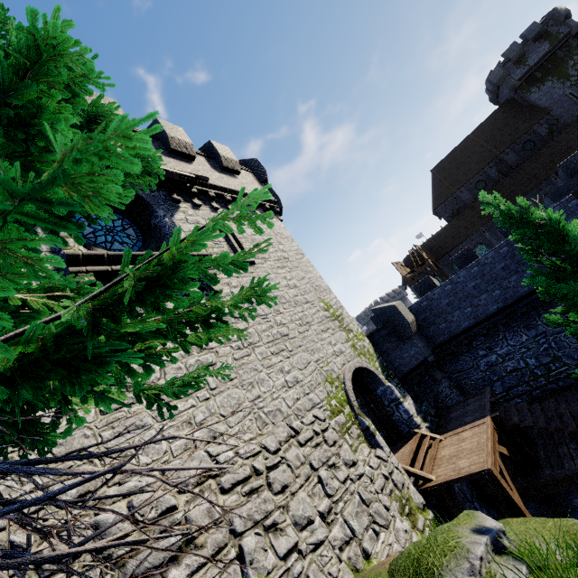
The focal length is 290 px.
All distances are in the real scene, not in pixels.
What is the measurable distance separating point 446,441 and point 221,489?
9.57 m

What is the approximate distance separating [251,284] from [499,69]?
1909 inches

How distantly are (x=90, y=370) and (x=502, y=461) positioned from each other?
1539 centimetres

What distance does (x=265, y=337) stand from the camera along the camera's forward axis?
977 centimetres

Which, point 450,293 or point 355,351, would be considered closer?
point 355,351

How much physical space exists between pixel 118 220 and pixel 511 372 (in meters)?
19.1

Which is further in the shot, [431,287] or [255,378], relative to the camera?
[431,287]

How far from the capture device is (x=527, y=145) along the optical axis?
34.6 meters

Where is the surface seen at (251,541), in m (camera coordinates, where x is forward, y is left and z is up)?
(5.10, 0.66, -4.46)

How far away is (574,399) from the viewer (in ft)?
40.3

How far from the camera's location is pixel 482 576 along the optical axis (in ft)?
9.62

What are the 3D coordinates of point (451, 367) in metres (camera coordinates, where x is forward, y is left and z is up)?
(16.28, -9.13, -4.40)

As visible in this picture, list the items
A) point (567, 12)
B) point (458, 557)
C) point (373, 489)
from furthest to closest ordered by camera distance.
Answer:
point (567, 12) → point (373, 489) → point (458, 557)

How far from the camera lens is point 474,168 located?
37.5m

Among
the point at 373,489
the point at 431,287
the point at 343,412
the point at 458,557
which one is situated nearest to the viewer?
the point at 458,557

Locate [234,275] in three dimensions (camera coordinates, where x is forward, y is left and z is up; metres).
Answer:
(10.84, 2.05, 0.52)

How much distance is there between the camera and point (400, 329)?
49.3 feet

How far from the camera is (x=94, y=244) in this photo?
8719 mm

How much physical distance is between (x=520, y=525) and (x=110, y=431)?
992cm

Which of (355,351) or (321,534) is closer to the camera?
(321,534)

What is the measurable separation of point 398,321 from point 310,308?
5.27 m

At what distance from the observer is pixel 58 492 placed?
1.00m

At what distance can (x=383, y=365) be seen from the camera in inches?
551
